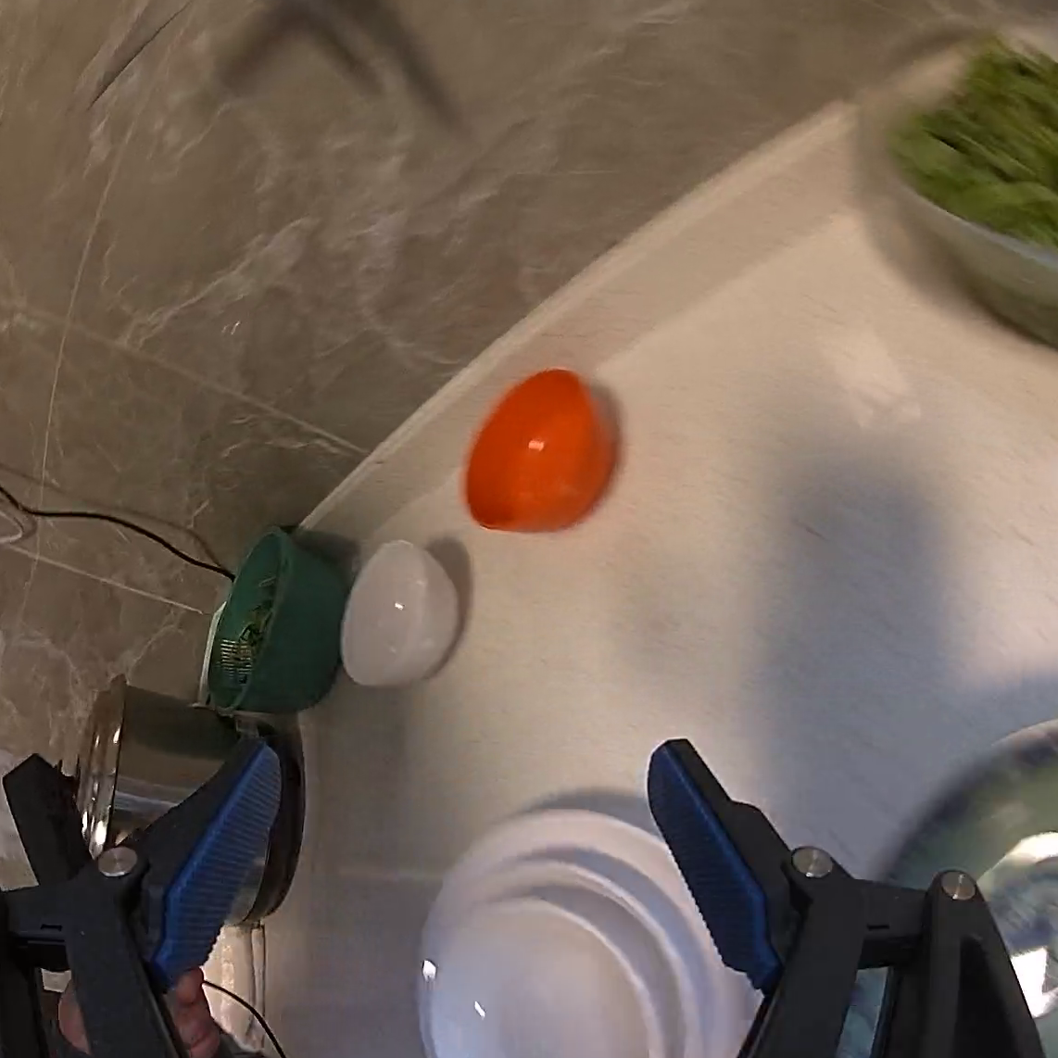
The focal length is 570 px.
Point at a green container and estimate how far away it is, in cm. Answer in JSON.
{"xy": [274, 645], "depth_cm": 49.0}
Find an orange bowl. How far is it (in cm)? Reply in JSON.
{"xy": [542, 456], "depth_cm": 37.9}
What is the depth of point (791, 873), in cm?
6.8
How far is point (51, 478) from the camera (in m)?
0.493
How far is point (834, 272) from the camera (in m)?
0.241
